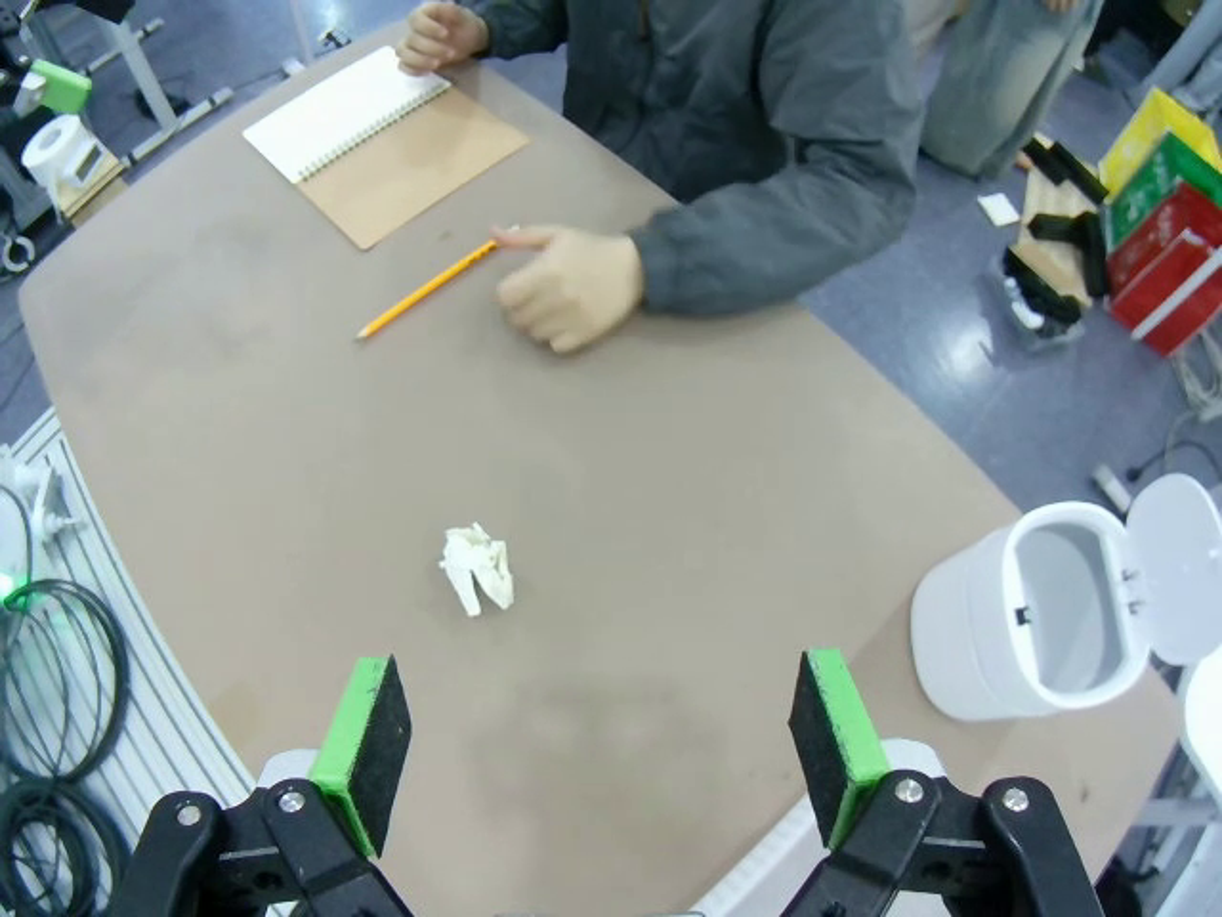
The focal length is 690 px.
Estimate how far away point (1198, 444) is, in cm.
162.1
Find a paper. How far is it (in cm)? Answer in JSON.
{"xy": [472, 558], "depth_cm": 46.3}
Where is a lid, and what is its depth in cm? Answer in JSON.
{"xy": [1173, 516], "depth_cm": 33.3}
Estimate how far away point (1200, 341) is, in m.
1.758
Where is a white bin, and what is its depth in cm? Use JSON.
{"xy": [1062, 654], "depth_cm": 44.1}
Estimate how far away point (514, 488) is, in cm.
51.9
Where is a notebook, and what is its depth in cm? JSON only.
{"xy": [371, 94], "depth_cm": 67.3}
